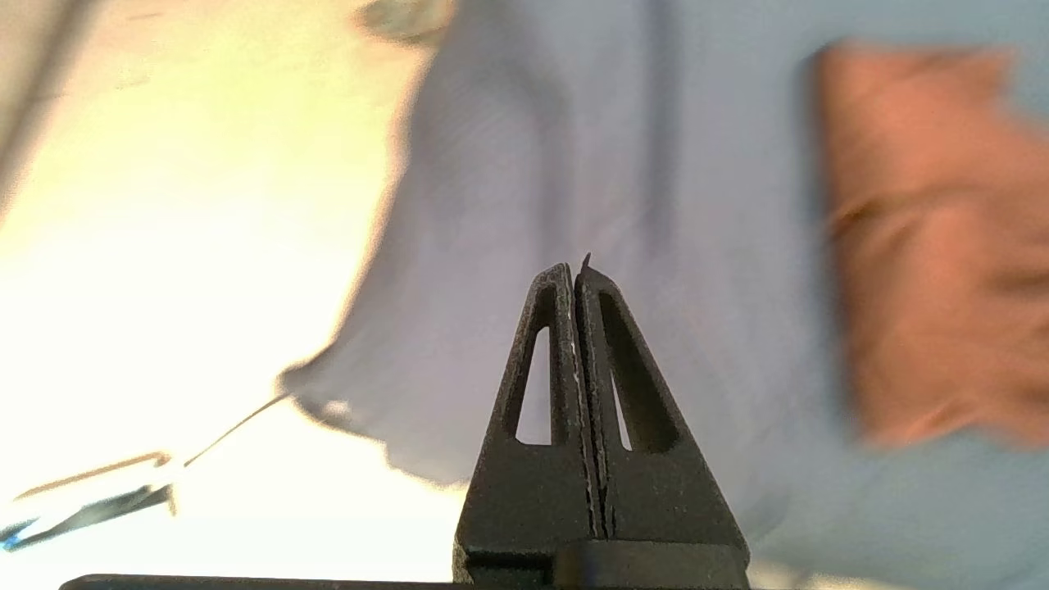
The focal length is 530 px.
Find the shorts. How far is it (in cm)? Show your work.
Pixel: (933, 245)
Opposite edges: (931, 48), (931, 437)
Apparent span = 437 - 48 = 389 px
True span ≈ 28.2 cm
Distance from the camera = focal length * true span / apparent span = 530 * 28.2 / 389 = 38.4 cm
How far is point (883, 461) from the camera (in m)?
0.38
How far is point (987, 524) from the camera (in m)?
0.39
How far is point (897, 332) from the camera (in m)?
0.36
